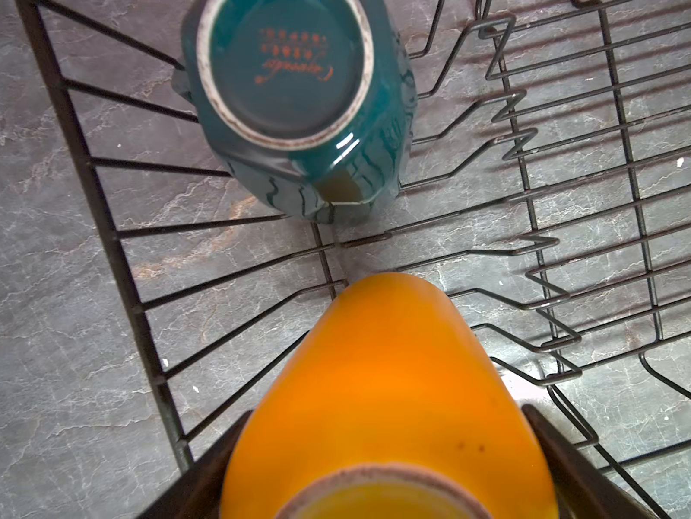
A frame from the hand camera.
Measured against the claw, the dish rack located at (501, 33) lies right.
Measured against the claw, the teal mug located at (296, 83) lies left.
Measured along the approach axis, the fingertips are short of the teal mug located at (296, 83) by 1.1 in.
To point straight at the dish rack, the robot's hand shifts in its camera picture up.
